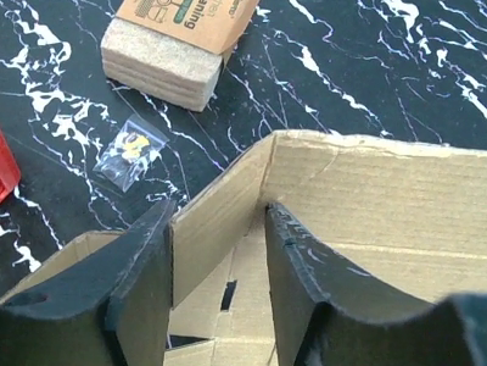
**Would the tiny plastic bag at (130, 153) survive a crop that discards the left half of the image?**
no

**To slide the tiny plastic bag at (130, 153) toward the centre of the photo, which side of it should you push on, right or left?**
left

